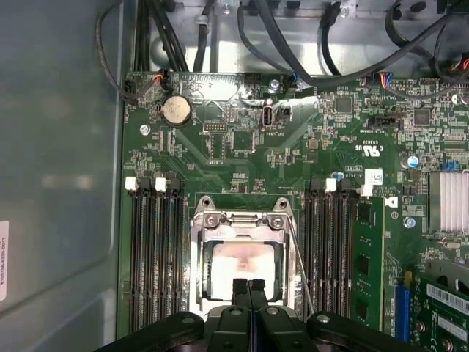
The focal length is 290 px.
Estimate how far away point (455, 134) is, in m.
0.212
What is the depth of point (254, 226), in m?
0.205
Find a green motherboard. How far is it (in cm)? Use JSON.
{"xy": [229, 153], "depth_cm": 21.3}
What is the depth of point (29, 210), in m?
0.122
